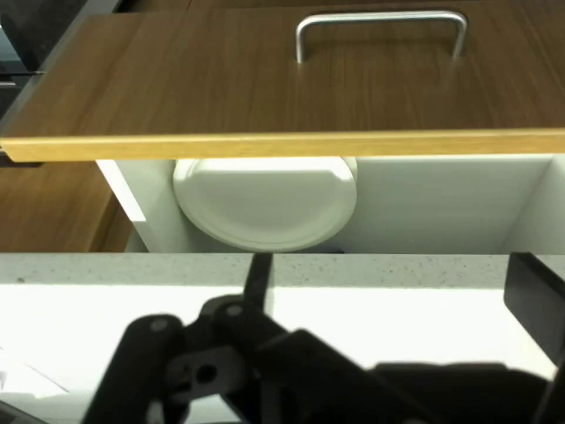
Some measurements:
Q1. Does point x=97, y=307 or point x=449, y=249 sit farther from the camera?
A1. Point x=449, y=249 sits farther back.

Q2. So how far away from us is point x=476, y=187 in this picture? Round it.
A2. 17 inches.

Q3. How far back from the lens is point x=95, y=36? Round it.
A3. 13 inches from the camera.

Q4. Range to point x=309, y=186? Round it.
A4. About 16 inches from the camera.

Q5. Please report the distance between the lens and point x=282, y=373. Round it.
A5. Around 3 inches.

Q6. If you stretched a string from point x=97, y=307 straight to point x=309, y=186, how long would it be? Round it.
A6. My estimate is 8 inches.

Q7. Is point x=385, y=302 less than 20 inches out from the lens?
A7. yep

